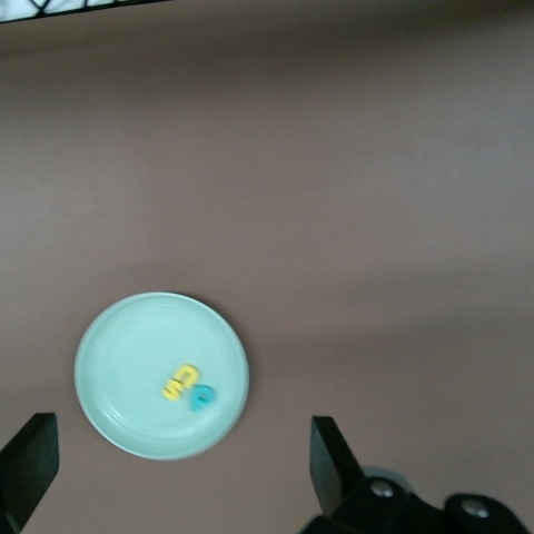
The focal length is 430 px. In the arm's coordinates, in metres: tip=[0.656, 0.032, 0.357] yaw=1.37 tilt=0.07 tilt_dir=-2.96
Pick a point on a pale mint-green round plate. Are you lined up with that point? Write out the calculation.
Pale mint-green round plate: at (148, 334)
Where the gripper would land: (212, 303)
Offset right in the image ≈ -0.077 m
Offset up in the image ≈ -0.036 m
Image right, in the arm's axes = (cos(yaw), sin(yaw)) = (cos(1.37), sin(1.37)) = (0.199, 0.980)
Image up, in the arm's axes = (-sin(yaw), cos(yaw)) = (-0.980, 0.199)
Move = offset right · image right + offset up · image up = -0.077 · (0.199, 0.980) + (-0.036) · (-0.980, 0.199) = (0.020, -0.083) m
New position = tip + move = (0.656, 0.032) + (0.020, -0.083) = (0.676, -0.051) m
Length of the move = √(0.020² + (-0.083)²) = 0.085 m
Lined up (within 0.02 m)? 0.085 ≥ 0.02, so no
